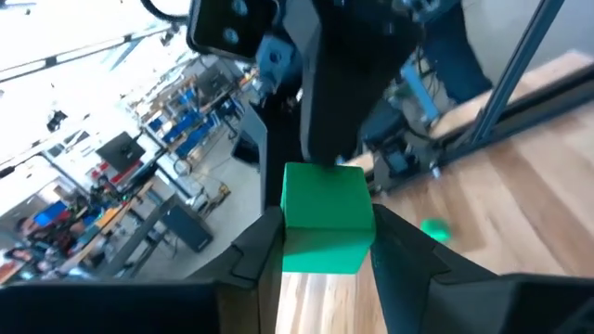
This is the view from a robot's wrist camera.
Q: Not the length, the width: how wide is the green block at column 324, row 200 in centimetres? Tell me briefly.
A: Somewhere near 2.8 centimetres.
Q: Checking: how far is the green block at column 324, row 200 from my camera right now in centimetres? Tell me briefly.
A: Its depth is about 9.6 centimetres.
